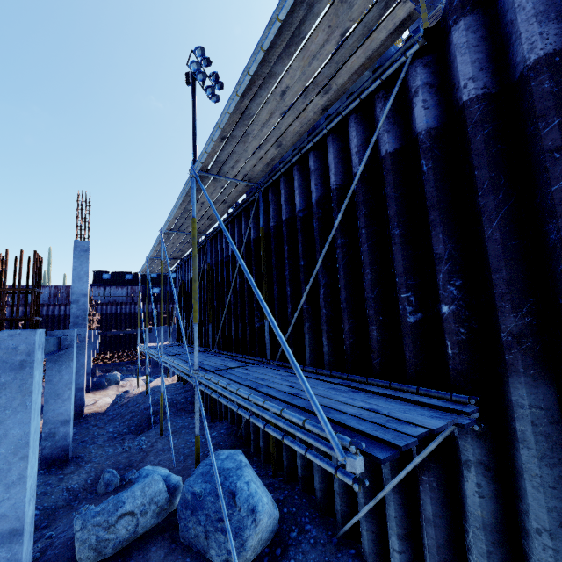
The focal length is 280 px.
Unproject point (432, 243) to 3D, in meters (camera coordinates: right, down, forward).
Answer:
(1.65, -0.41, 3.06)

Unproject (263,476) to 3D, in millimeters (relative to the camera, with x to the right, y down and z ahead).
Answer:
(-345, 3938, 5664)

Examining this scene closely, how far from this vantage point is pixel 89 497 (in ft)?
19.6

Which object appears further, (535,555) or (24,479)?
(24,479)

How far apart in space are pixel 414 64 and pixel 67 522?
8.95m

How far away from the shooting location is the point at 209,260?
9672 mm

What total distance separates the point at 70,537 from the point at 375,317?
20.0 ft

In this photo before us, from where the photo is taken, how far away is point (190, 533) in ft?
13.2

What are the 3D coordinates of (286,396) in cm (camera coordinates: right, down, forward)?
(6, 131, 319)

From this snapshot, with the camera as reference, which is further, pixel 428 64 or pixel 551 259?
pixel 428 64

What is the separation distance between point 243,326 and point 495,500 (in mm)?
5771

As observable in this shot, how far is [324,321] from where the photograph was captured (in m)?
4.56

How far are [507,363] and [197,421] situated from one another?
4.63m

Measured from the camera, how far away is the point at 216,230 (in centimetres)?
896

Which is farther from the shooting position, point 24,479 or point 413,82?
point 24,479

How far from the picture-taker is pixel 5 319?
3.73m

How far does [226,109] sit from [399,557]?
6.18 m

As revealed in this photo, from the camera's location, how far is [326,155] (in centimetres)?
484

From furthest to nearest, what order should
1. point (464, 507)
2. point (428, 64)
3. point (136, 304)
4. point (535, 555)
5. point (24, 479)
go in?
point (136, 304), point (24, 479), point (428, 64), point (464, 507), point (535, 555)

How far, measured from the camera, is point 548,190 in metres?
2.27

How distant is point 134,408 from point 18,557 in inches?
313

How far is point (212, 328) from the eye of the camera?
9586mm

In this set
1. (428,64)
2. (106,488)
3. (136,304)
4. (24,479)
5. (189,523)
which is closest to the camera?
(428,64)
